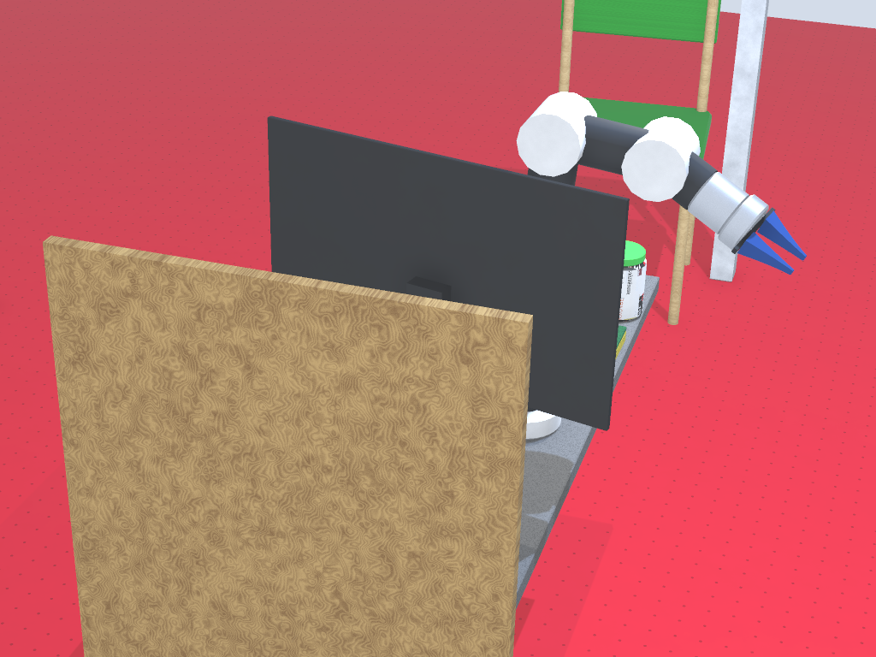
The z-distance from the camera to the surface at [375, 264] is 218 cm.
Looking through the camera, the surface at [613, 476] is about 351 cm away.
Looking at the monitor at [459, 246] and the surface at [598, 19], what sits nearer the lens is the monitor at [459, 246].
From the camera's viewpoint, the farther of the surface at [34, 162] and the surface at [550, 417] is the surface at [34, 162].
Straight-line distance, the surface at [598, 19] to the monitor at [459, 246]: 230 cm.
